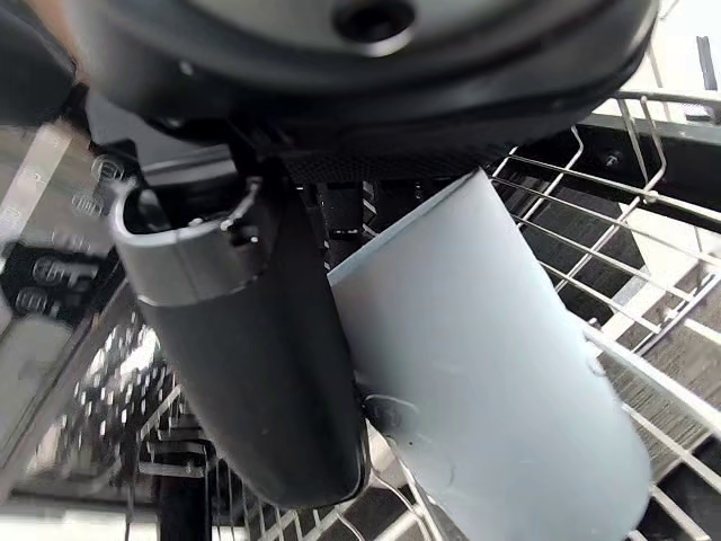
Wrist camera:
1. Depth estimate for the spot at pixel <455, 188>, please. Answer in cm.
7.7cm
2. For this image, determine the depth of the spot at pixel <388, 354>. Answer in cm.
8.3cm
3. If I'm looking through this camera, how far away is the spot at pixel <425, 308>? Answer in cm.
7.9cm
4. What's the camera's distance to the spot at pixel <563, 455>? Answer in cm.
9.1cm
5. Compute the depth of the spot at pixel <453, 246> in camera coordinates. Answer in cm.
7.8cm
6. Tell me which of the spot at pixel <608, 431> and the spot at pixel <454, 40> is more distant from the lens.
the spot at pixel <608, 431>
